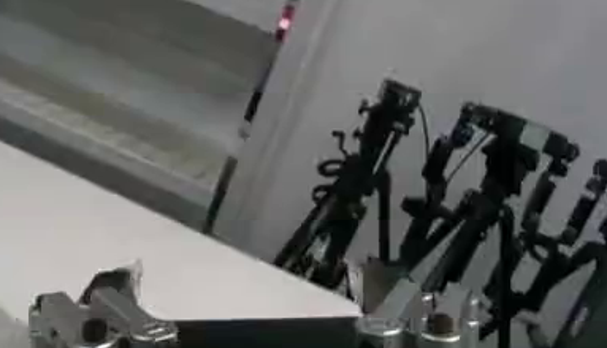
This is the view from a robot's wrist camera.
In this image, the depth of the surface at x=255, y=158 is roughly 140 centimeters.
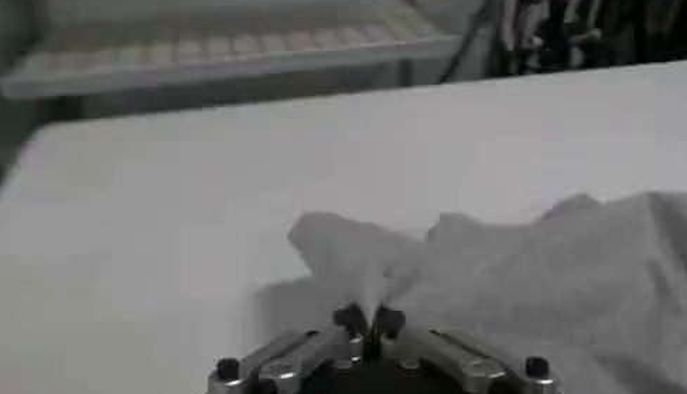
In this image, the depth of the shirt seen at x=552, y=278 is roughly 27 centimeters.
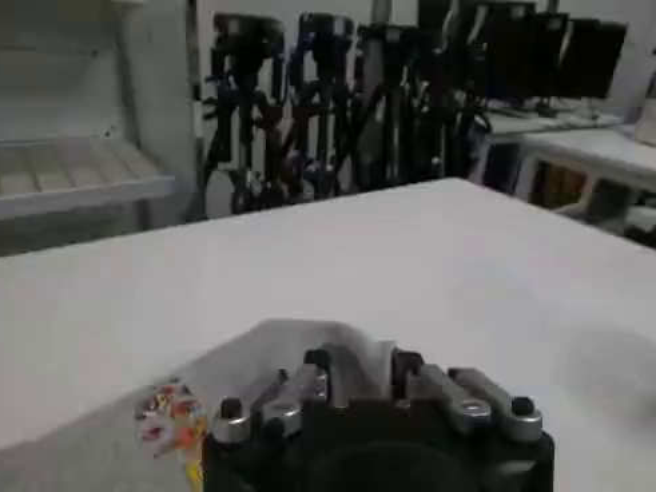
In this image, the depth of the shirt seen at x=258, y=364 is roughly 36 centimeters.
